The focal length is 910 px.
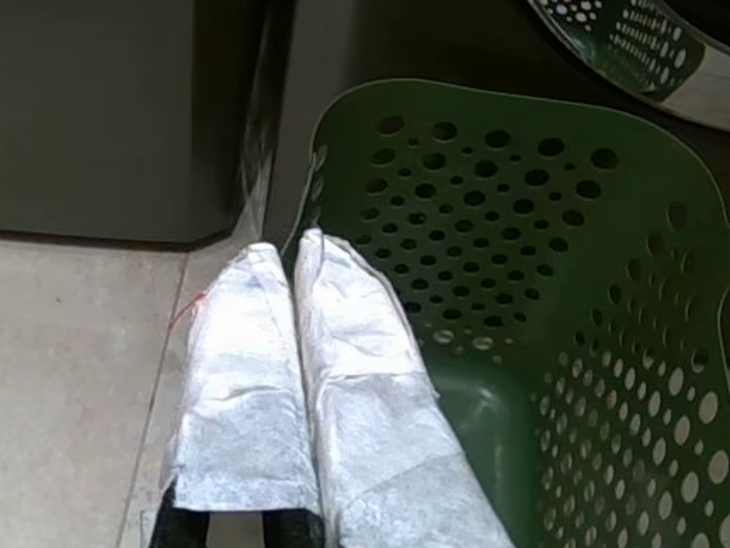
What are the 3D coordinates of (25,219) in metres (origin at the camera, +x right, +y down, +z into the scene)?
(-0.332, -0.054, 0.858)

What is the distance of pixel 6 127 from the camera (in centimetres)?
76.4

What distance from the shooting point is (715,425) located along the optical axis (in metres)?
0.579

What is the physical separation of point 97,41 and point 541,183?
360 mm

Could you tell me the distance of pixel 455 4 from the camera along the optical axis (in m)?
0.639

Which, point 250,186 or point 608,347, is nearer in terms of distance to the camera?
point 608,347

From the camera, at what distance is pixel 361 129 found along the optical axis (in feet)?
2.186

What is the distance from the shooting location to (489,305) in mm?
811

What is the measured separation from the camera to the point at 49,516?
0.734m

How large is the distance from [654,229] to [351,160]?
21.9 cm

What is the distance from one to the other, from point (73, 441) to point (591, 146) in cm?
49.3

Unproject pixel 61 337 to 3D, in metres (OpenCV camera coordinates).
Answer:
(-0.290, 0.061, 0.839)

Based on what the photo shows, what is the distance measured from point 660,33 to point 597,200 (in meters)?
0.129

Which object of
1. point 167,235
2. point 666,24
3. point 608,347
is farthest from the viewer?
point 167,235

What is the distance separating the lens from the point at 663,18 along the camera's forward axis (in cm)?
62.1

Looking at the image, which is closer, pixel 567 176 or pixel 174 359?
pixel 567 176

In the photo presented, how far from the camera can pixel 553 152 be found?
0.693 meters

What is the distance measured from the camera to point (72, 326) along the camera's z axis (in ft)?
2.789

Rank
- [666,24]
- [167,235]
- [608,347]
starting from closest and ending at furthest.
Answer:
[666,24] < [608,347] < [167,235]

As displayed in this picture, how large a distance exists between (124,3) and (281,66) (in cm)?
13.7

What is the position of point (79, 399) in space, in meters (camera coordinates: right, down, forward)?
(-0.261, 0.116, 0.804)

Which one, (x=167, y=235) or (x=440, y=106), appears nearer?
(x=440, y=106)

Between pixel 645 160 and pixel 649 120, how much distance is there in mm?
36
